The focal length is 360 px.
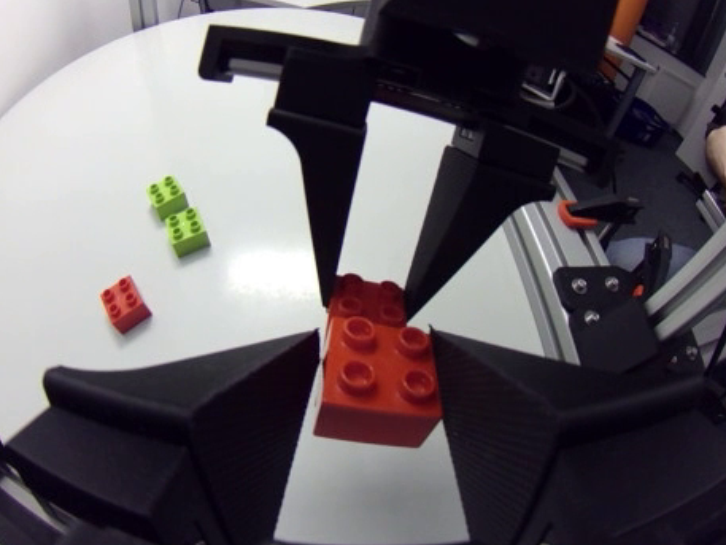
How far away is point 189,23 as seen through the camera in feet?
2.021

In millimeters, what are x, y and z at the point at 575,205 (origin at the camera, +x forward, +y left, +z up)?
(284, -194, 57)

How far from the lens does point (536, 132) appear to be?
11.5 cm

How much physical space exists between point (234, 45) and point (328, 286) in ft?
0.316

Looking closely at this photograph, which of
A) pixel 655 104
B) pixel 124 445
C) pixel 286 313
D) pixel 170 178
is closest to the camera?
pixel 124 445

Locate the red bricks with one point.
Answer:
(375, 366)

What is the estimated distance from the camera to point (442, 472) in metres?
0.206

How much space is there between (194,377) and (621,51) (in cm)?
179.0

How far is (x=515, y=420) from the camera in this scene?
0.159ft

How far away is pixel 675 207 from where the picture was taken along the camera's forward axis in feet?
5.119

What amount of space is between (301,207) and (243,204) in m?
0.054

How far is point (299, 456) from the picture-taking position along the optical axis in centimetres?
20.5

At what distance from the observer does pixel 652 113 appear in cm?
180.6

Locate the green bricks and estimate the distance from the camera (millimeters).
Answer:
(180,220), 274 millimeters

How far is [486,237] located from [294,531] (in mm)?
198

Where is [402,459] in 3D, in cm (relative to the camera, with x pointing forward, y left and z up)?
(21.0, -2.5, -12.1)

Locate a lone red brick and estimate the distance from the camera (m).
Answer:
(126, 304), 0.225 m

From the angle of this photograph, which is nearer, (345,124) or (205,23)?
(345,124)

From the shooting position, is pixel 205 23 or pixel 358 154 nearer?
pixel 358 154

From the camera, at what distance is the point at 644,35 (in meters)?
1.547
